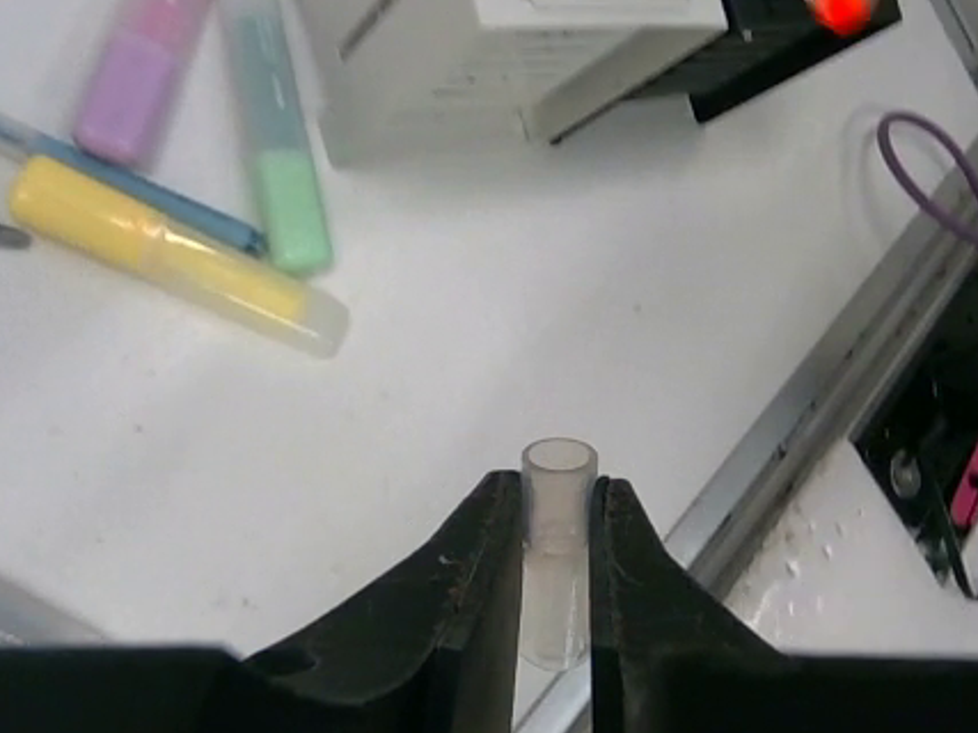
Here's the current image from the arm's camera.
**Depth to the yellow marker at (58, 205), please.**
29.2cm

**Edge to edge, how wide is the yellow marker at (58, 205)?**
2.3cm

